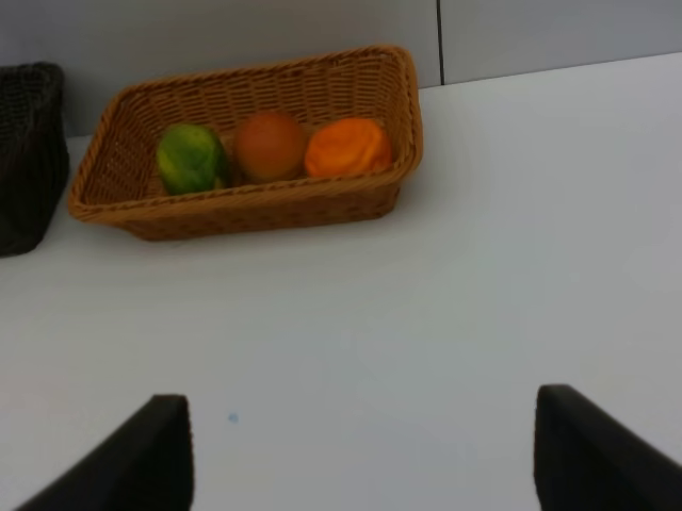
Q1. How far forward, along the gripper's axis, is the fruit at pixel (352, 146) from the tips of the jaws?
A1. That'd be 0.412 metres.

